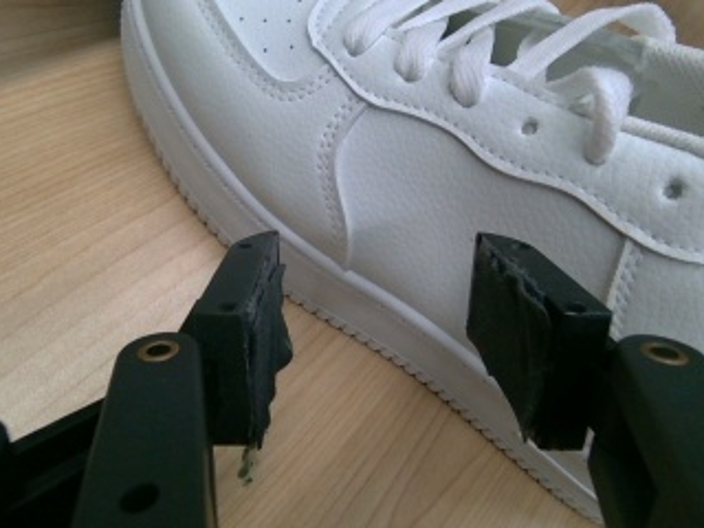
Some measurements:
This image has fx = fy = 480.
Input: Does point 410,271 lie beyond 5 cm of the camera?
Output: yes
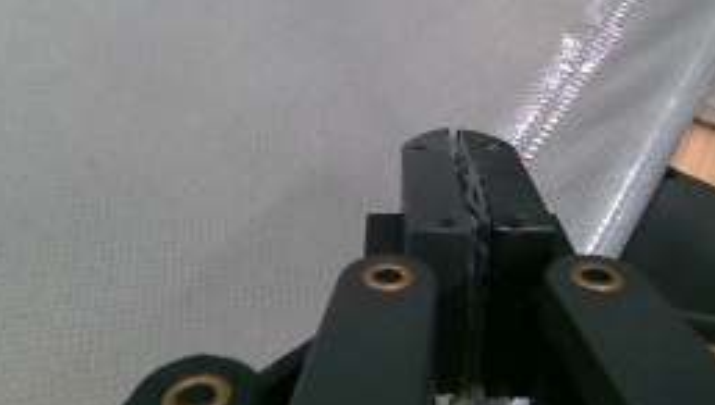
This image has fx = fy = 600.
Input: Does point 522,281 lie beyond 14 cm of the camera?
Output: no
